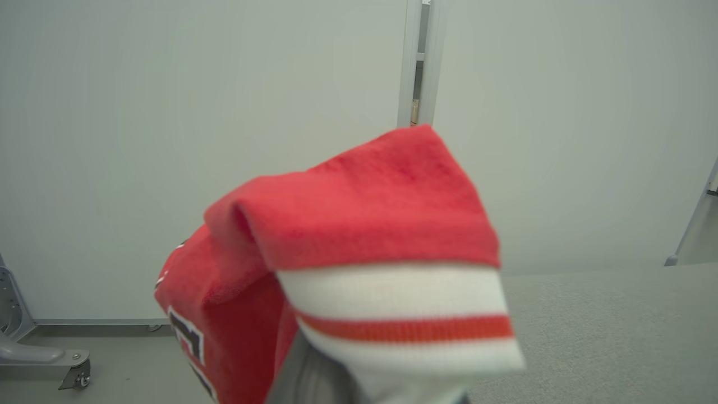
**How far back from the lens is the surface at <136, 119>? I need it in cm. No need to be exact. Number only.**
57

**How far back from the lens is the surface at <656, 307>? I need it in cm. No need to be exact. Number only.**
40

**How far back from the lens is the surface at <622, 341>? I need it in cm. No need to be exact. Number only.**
33

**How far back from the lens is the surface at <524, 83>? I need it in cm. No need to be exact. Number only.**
63

